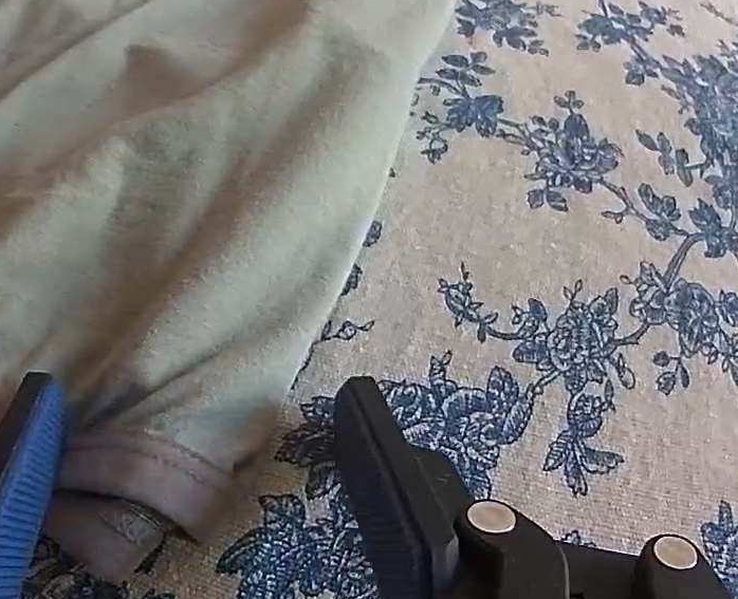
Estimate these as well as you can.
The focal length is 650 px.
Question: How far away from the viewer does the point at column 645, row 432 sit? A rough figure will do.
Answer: 14 centimeters

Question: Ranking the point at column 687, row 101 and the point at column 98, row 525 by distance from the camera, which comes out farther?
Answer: The point at column 687, row 101

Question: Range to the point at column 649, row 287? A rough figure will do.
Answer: 16 centimeters

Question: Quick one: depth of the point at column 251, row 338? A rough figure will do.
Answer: 13 centimeters

